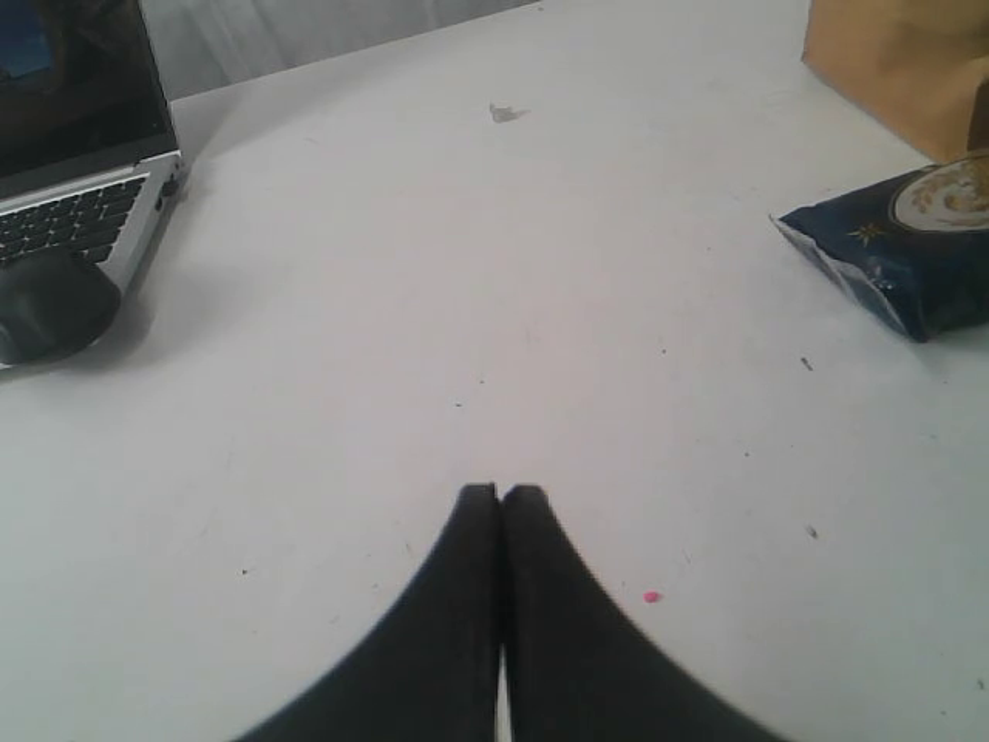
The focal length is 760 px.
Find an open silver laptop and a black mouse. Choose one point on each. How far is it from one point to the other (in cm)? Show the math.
Open silver laptop: pixel (70, 156), depth ≈ 60.4 cm
Black mouse: pixel (54, 302), depth ≈ 41.4 cm
Gap across the image ≈ 15.6 cm
Depth gap = 60.4 - 41.4 = 19.0 cm
Total distance = √(gap across the image² + depth gap²) = √(15.6² + 19.0²) = 24.6 cm
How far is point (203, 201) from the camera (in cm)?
56.4
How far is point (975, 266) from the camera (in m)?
0.28
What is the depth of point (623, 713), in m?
0.06
